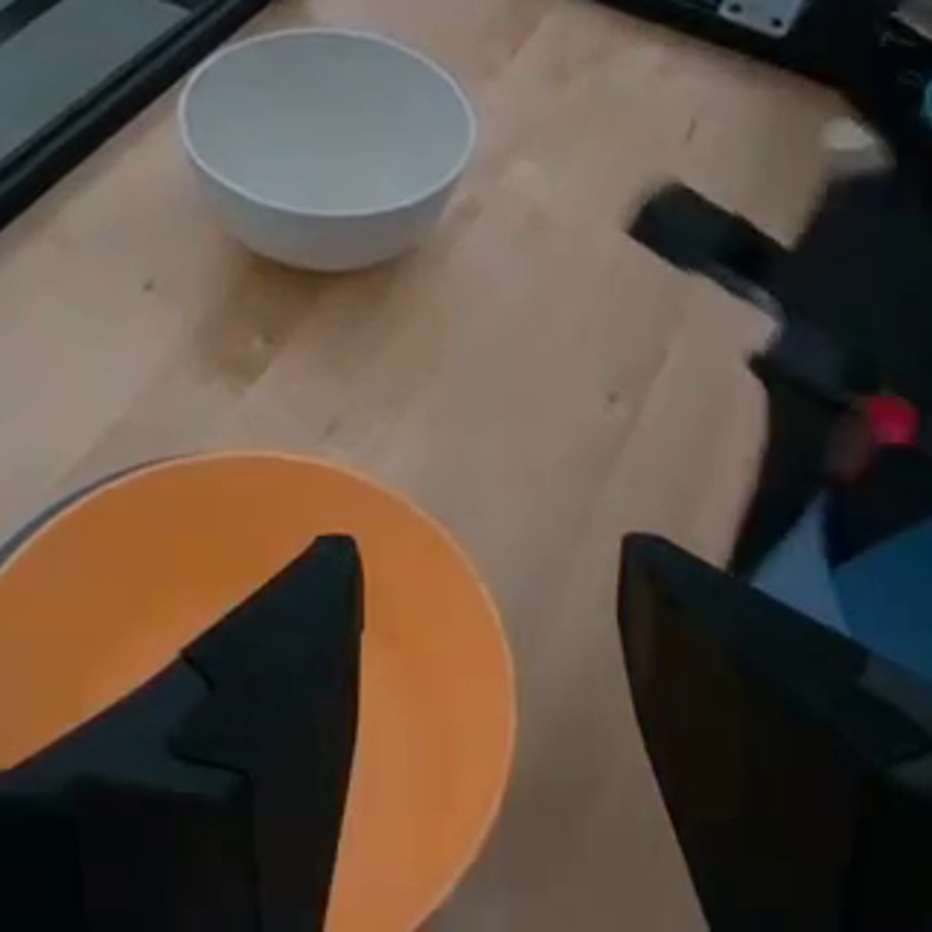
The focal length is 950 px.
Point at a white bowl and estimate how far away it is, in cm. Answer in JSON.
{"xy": [327, 120], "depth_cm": 53.4}
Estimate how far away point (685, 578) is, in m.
0.09
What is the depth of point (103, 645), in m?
0.32
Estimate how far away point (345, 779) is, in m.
0.09
